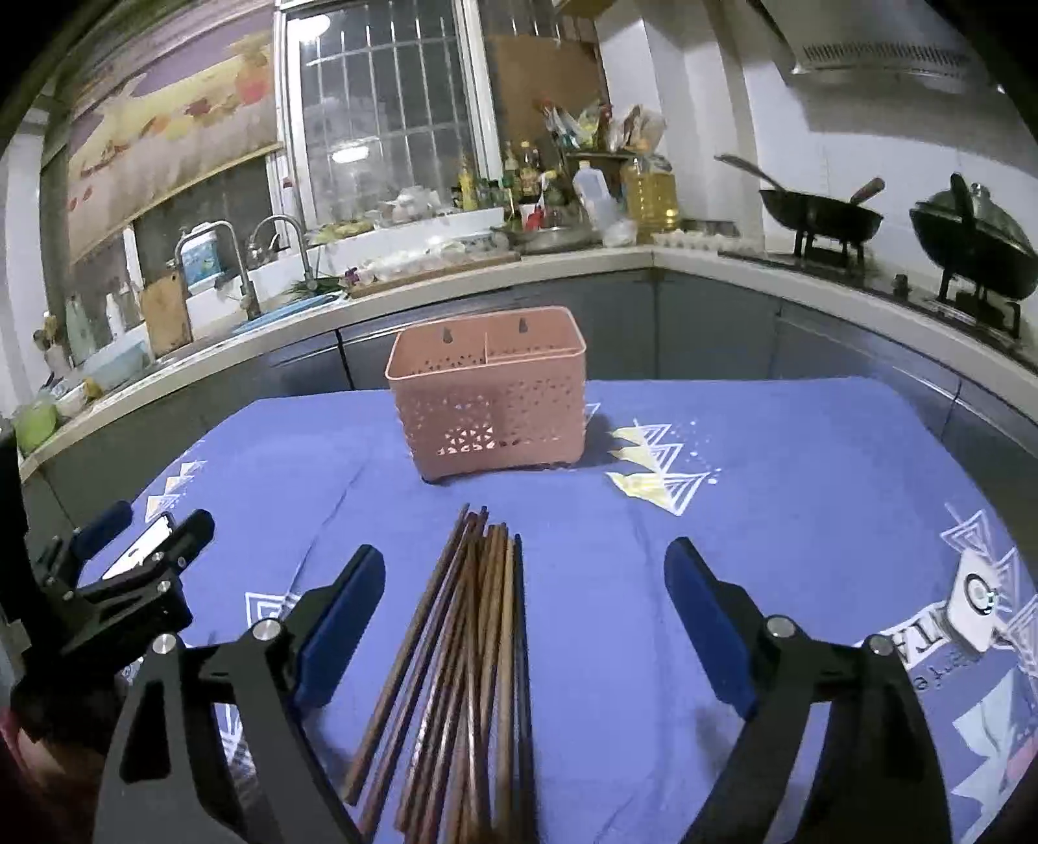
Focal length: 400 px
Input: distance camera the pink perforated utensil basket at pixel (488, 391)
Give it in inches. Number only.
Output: 12.4
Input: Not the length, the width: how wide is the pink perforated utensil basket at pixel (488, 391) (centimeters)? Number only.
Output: 15.4
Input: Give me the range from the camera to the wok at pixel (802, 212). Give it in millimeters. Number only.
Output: 546
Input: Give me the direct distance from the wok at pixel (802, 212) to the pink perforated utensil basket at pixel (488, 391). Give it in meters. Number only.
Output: 0.755
